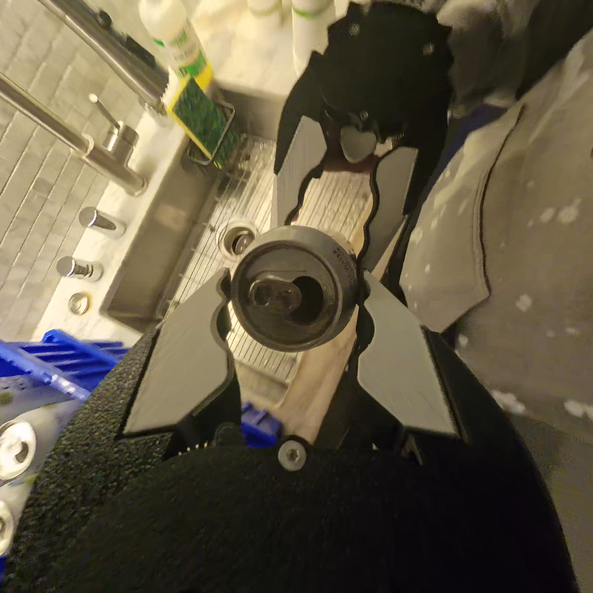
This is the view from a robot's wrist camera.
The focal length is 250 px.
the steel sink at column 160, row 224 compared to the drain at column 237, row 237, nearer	the steel sink
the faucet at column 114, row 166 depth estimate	463 mm
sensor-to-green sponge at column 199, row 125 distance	536 mm
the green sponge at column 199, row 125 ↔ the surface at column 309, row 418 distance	629 mm
